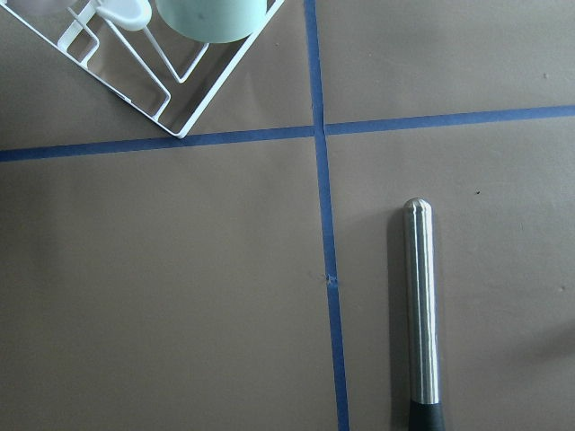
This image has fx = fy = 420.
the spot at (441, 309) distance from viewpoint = 369 millimeters.
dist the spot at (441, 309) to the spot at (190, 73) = 302 millimeters.
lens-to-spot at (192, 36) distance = 271 millimeters.
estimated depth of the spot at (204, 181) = 365 millimeters.
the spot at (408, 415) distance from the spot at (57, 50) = 443 millimeters.
